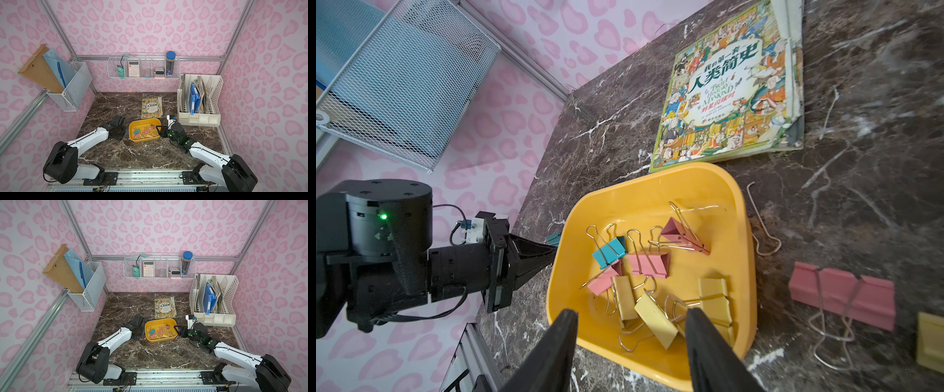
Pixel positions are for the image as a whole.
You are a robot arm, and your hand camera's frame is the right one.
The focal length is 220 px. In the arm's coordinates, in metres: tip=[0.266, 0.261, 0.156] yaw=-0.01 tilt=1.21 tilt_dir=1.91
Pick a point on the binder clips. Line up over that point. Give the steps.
Binder clips: at (647, 264)
Where the gripper would land: (745, 341)
Offset right in the picture ≈ -0.085 m
Offset up in the picture ≈ 0.074 m
Picture right, in the arm's axes = (cos(yaw), sin(yaw)) = (cos(-0.01), sin(-0.01)) = (1.000, -0.010)
Picture up, in the arm's axes = (-sin(yaw), cos(yaw)) = (0.010, 1.000)
Move = offset right · picture right + offset up · picture up = -0.085 · (1.000, -0.010) + 0.074 · (0.010, 1.000) = (-0.084, 0.075) m
Target = tip + move = (0.266, 0.261) + (-0.084, 0.075) = (0.182, 0.336) m
Length of the move = √((-0.084)² + 0.075²) = 0.113 m
Lined up to begin with (within 0.02 m)? 0.113 ≥ 0.02, so no
